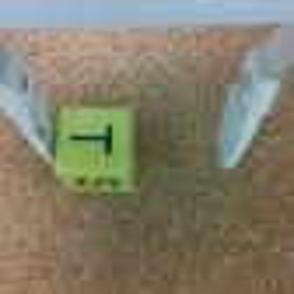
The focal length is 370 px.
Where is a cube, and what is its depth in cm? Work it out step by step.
Position in the image: (96, 148)
Edge pixels: (57, 150), (134, 150)
Apparent size = 134 - 57 = 77 px
Physical size ≈ 3.5 cm
Distance from the camera = focal length * physical size / apparent size = 370 * 3.5 / 77 = 16.8 cm
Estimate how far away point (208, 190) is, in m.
0.197
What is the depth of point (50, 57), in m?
0.227
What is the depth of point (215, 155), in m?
0.204
